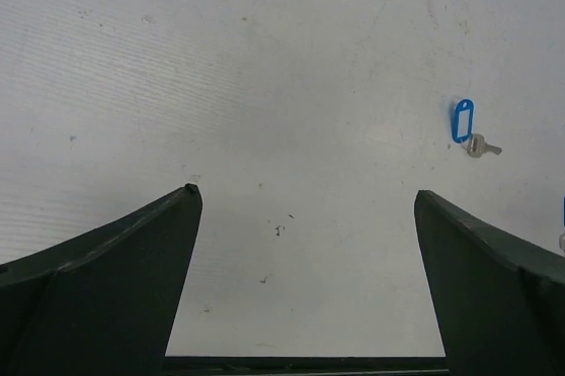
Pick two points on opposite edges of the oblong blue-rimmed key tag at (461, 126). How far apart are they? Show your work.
Actual size ~ 4.7 cm
Edge pixels: (460, 143), (464, 99)
Size in pixels = sqrt((464 - 460)**2 + (143 - 99)**2) = 44 px
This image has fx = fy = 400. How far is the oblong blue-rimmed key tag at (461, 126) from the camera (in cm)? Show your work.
Depth = focal length * actual size / size in pixels = 400 * 4.7 / 44 = 42.7 cm
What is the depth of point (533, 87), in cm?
46.9
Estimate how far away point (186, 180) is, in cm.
30.3
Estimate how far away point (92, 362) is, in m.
0.082
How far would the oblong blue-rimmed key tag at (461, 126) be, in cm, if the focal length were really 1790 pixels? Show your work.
Depth = focal length * actual size / size in pixels = 1790 * 4.7 / 44 = 191.2 cm
